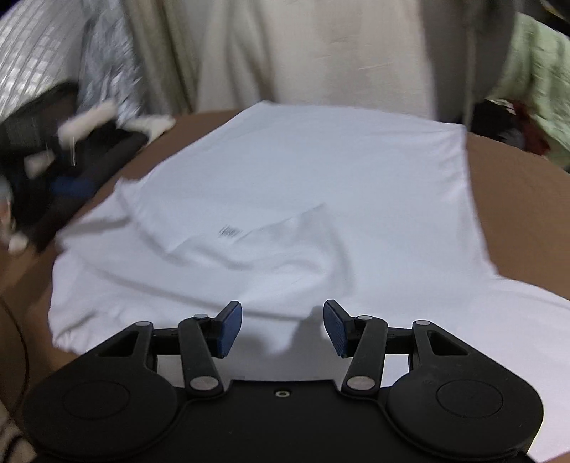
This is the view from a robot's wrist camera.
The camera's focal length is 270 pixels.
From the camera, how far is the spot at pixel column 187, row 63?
Roughly 98.4 centimeters.
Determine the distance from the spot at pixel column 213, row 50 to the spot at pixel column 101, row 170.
Roughly 58.4 centimeters.
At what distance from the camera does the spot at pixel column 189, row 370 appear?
Roughly 6.2 centimeters.
